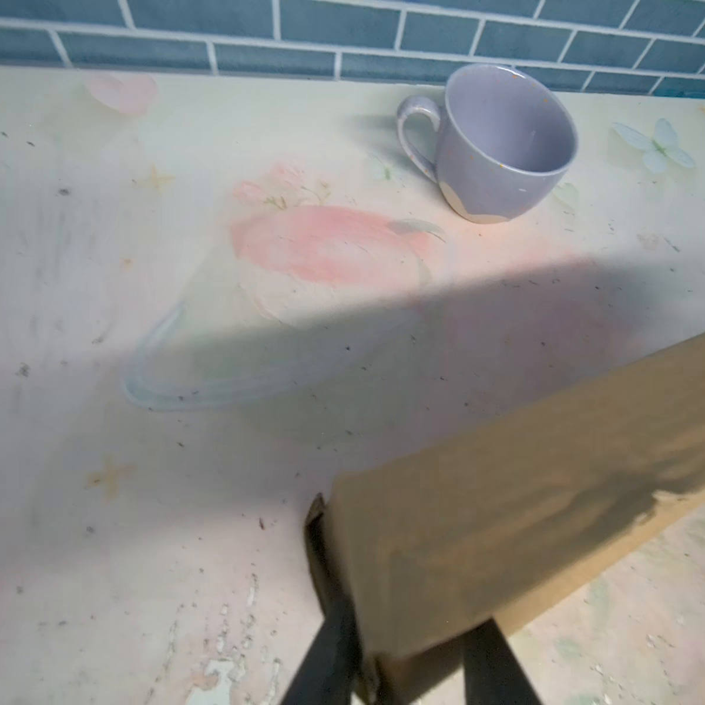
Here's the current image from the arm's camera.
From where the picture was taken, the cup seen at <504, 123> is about 36 cm away.
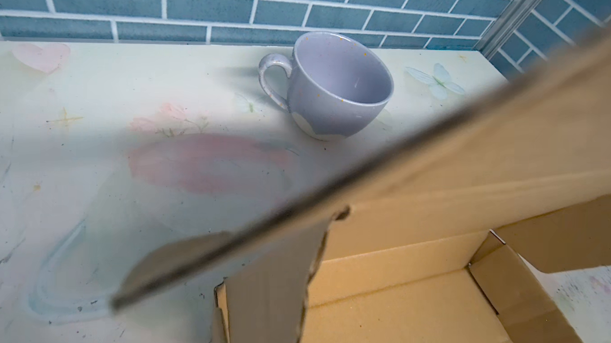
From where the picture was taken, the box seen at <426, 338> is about 26 cm away.
